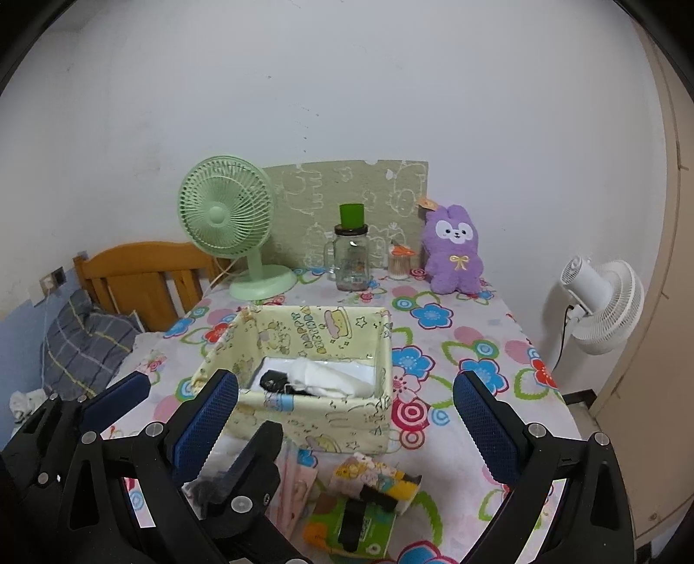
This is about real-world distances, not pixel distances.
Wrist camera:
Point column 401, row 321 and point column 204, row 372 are 0.345 metres apart.
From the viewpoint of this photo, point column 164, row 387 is 0.337 metres away.
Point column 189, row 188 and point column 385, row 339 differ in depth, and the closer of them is point column 385, row 339.
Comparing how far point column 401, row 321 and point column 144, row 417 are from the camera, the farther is point column 401, row 321.
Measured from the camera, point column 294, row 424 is 0.231 metres away.
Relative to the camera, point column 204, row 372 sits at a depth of 0.246 metres.
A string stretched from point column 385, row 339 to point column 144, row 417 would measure 0.362 metres.
